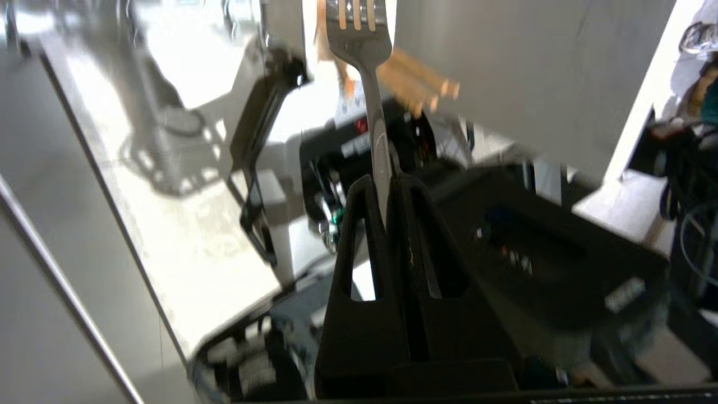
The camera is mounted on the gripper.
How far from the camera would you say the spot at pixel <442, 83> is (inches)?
I'd estimate 10.7 in.
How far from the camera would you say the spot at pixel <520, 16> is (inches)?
I'd estimate 8.3 in.
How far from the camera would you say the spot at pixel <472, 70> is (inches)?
I'd estimate 10.2 in.
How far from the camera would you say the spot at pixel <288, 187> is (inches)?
I'd estimate 27.4 in.
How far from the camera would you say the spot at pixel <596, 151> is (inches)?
I'd estimate 7.5 in.
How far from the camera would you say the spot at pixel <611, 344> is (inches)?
I'd estimate 11.8 in.
